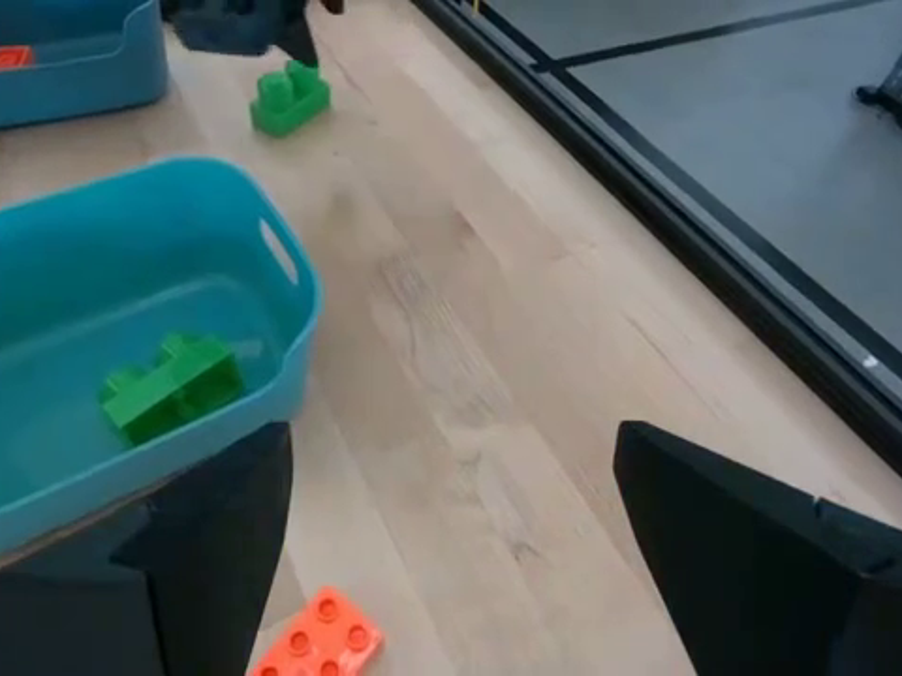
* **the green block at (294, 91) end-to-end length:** 6 centimetres
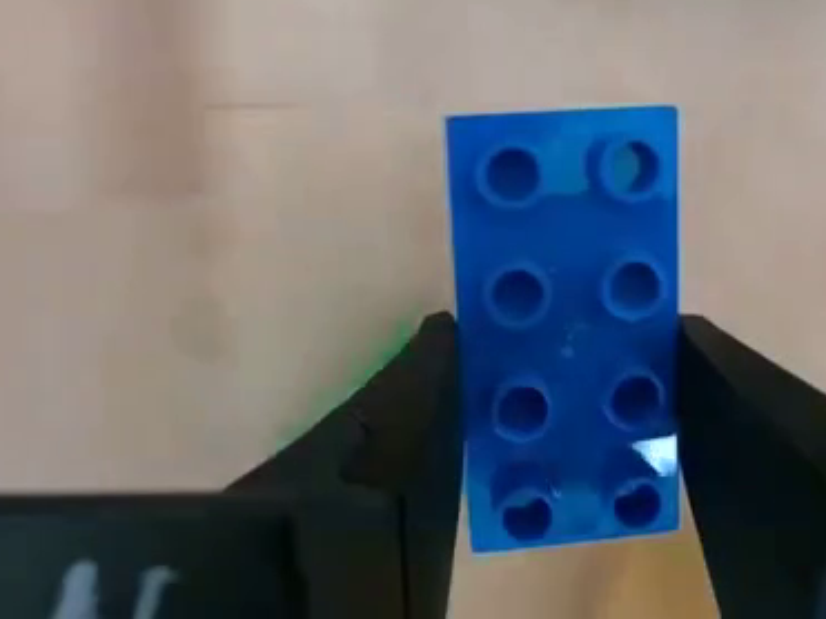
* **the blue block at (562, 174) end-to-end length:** 6 centimetres
